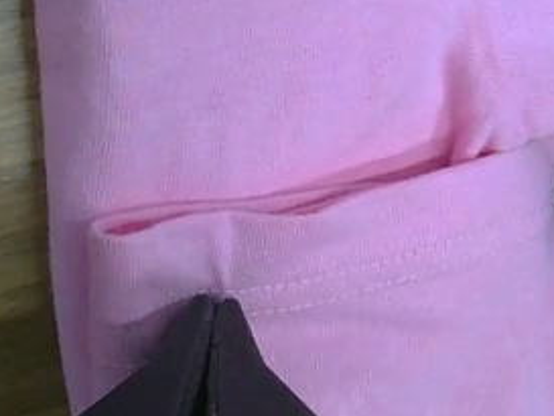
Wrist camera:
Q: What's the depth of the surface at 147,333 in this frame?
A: 138 mm.
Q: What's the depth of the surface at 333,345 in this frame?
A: 162 mm.
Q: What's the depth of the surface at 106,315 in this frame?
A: 134 mm.
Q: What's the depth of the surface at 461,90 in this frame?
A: 167 mm.
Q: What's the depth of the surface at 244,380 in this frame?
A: 100 mm.
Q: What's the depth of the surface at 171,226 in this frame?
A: 136 mm.
